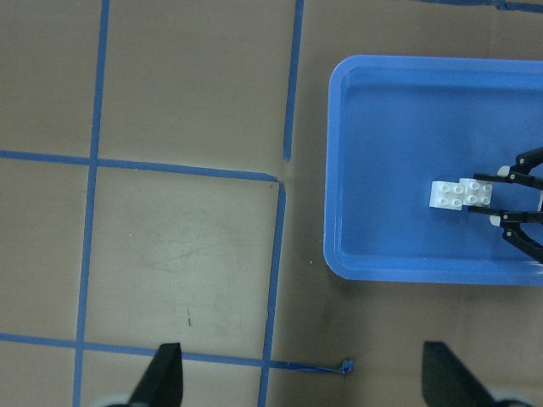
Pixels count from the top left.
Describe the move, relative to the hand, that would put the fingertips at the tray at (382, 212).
Right 0.121 meters, up 0.011 meters, forward 0.336 meters
